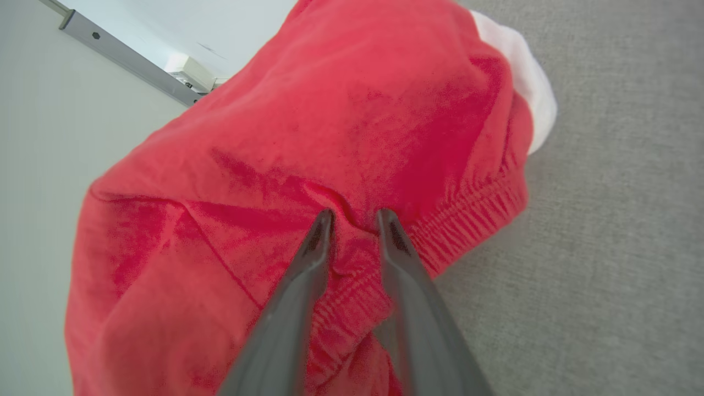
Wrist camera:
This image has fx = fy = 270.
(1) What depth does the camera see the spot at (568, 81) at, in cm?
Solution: 12.2 cm
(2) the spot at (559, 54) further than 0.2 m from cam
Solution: no
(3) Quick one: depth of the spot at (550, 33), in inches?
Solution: 5.3 in
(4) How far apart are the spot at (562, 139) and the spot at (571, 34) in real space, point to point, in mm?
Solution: 62 mm
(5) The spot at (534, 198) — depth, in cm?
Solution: 11.3 cm
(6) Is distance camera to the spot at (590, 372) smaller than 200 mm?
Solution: yes
